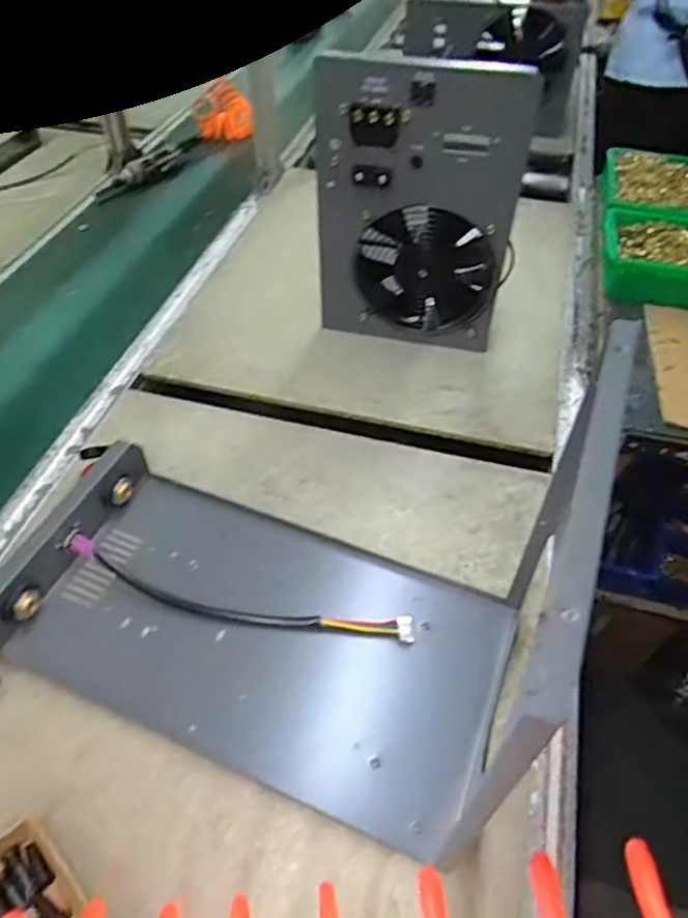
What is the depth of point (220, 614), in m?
0.653
